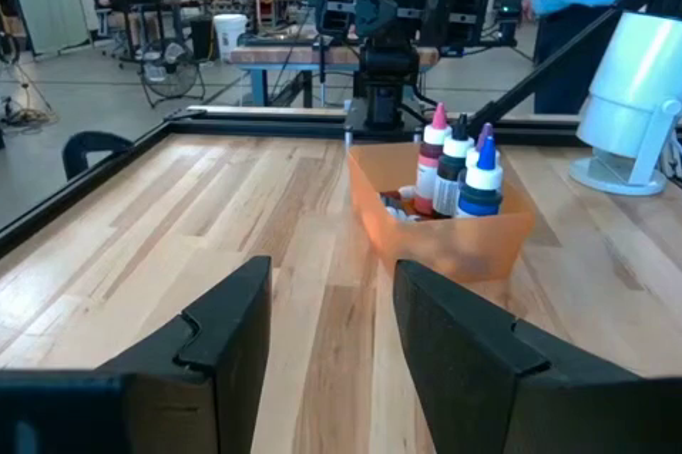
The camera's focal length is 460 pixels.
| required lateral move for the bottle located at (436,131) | right |
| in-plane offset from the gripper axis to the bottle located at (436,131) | right by 13 centimetres; down by 4 centimetres |
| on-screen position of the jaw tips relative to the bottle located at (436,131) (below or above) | below |
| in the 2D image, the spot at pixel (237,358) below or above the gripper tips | below |
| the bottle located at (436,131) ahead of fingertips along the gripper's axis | 38 centimetres |
